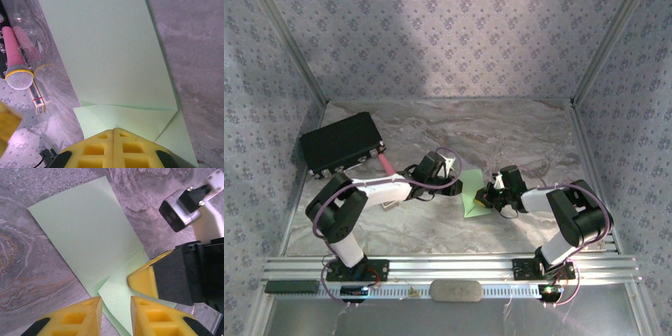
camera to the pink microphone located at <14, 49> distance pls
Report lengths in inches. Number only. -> 12.5
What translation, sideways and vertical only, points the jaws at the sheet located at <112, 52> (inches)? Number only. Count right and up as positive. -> (+0.0, +2.2)
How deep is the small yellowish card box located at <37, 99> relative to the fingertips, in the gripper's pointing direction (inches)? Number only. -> 8.1
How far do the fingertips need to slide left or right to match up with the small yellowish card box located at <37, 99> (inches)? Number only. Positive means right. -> -6.9
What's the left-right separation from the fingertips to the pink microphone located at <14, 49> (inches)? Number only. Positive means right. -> -9.1
